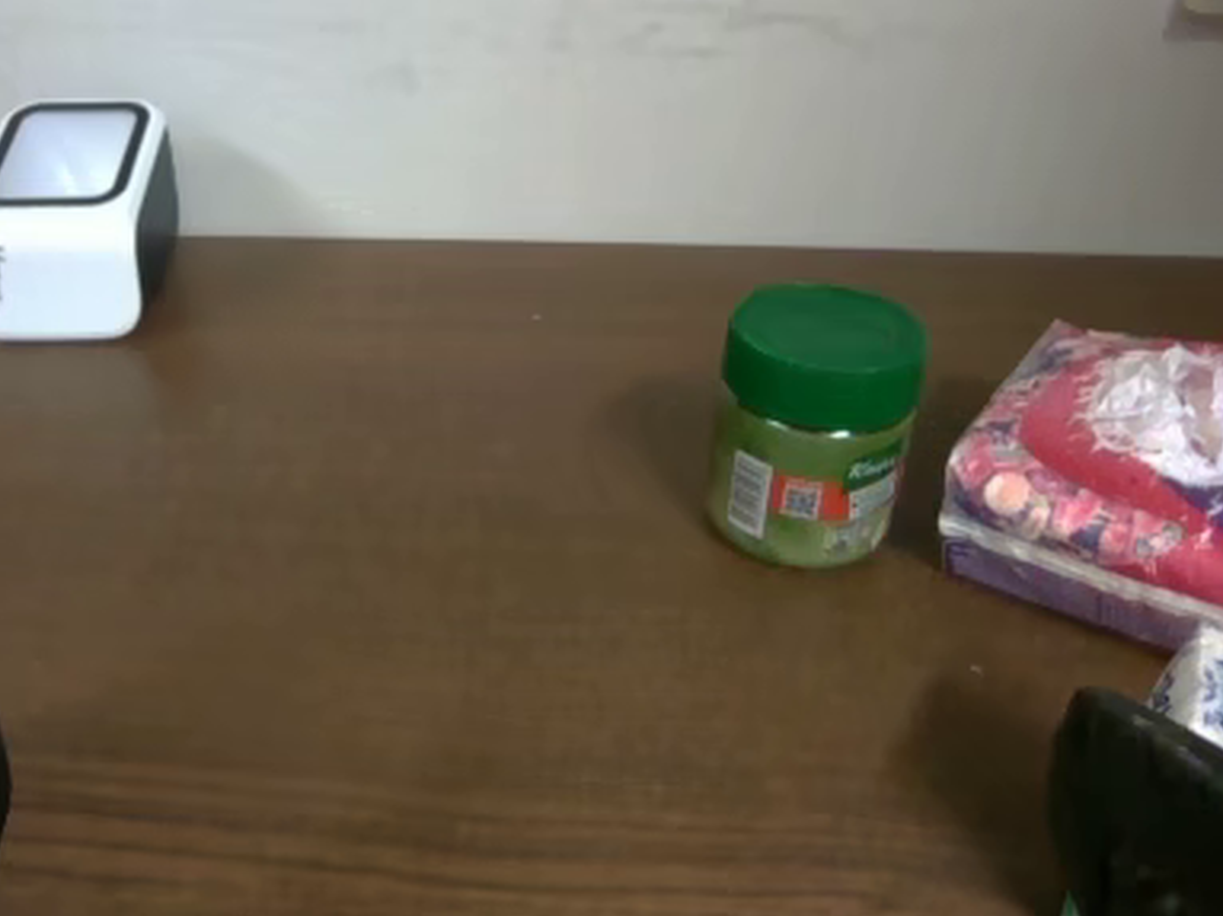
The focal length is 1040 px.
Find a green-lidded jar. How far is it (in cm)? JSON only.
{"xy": [825, 352], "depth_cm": 33.3}
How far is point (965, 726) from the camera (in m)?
0.307
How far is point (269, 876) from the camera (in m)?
0.264
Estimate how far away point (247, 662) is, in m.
0.329
